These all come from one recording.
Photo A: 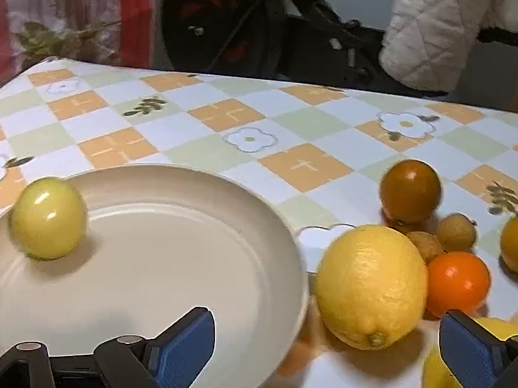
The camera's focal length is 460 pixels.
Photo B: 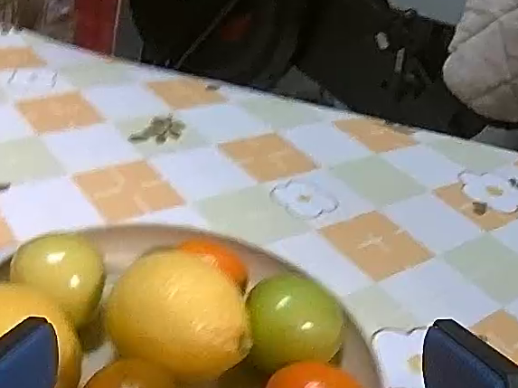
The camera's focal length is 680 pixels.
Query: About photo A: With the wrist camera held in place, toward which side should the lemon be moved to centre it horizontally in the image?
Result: left
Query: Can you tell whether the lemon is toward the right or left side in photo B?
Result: left
